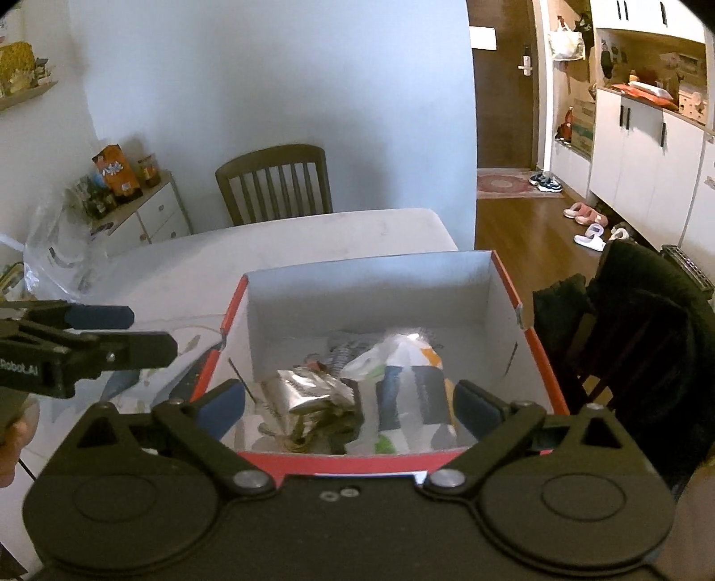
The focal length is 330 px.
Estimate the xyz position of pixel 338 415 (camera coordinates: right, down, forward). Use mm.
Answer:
(-10, 99, 288)

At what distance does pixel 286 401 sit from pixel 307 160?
1103mm

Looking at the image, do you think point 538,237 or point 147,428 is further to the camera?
point 538,237

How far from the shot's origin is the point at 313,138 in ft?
3.83

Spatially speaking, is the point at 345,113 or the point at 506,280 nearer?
the point at 506,280

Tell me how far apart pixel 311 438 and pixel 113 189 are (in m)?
1.36

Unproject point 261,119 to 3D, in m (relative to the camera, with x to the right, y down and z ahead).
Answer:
(-0.339, -0.714, 1.112)

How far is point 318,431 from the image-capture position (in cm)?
28.2

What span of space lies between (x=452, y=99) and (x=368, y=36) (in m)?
0.39

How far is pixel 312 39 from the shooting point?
2.957ft

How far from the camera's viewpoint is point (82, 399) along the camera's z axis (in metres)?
0.37

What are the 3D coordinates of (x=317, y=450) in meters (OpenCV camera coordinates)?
(-0.028, 0.130, 0.277)

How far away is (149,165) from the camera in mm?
1146

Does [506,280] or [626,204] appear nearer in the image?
[506,280]

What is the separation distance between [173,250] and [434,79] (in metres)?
1.05

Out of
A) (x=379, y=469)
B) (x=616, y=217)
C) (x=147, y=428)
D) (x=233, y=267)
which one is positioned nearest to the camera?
(x=147, y=428)

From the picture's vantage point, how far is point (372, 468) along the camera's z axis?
0.637 feet

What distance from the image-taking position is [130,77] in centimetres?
91.6

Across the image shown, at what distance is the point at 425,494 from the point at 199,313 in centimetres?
51.7

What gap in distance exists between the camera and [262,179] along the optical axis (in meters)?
1.27

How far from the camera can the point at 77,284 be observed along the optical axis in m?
0.61

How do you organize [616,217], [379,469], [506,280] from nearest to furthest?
1. [379,469]
2. [506,280]
3. [616,217]

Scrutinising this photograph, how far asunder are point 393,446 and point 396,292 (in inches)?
7.74
